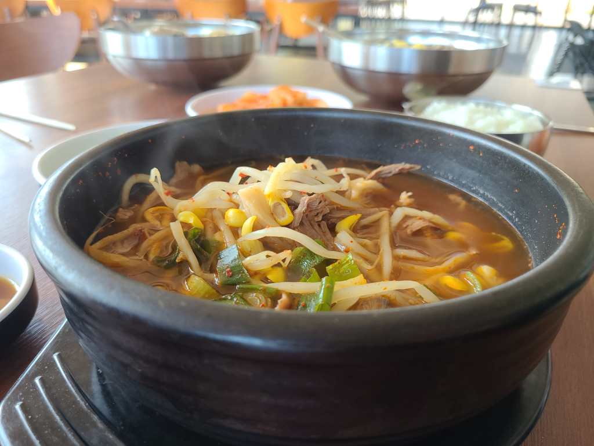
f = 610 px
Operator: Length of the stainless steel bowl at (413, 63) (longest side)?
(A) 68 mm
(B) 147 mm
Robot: B
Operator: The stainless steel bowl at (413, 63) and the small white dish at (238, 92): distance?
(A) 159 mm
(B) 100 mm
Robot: A
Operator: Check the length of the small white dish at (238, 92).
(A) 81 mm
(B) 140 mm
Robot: B
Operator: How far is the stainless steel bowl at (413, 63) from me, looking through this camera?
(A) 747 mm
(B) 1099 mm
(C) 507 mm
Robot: C
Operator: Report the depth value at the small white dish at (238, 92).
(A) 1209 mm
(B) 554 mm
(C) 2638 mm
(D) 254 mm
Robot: B
